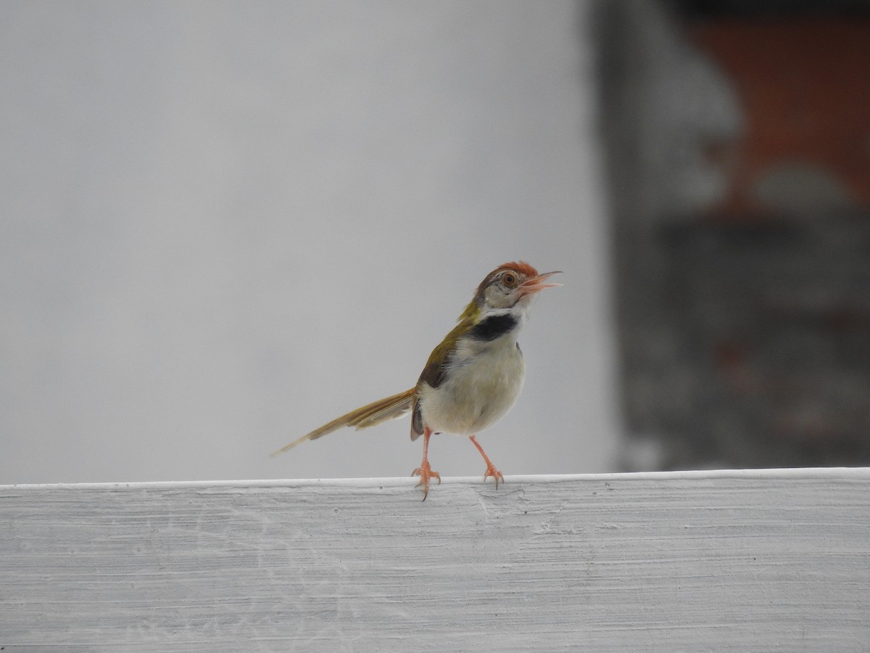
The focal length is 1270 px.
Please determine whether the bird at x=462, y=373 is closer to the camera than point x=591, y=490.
no
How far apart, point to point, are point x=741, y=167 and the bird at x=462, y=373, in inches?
approximately 9.3in
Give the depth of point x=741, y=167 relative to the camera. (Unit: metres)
approximately 0.595m
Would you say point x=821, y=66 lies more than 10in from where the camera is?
yes
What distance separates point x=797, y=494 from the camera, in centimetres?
approximately 36.3cm
